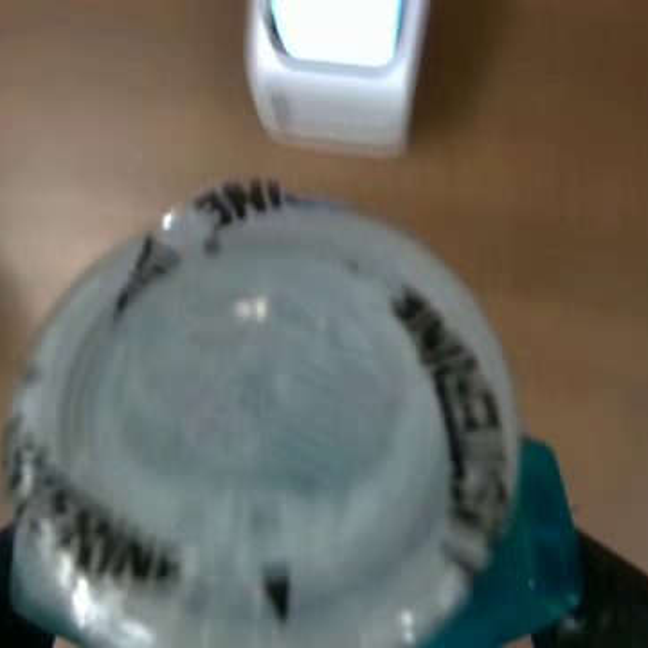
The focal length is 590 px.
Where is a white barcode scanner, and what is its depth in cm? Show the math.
Location: (337, 72)
Edges: (249, 78), (416, 78)
Size in the image = 416 - 249 = 167 px
Physical size ~ 9.2 cm
Depth = focal length * physical size / size in the image = 590 * 9.2 / 167 = 32.5 cm
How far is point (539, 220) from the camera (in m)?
0.35
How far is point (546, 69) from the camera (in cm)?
35.7
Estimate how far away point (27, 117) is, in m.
0.41
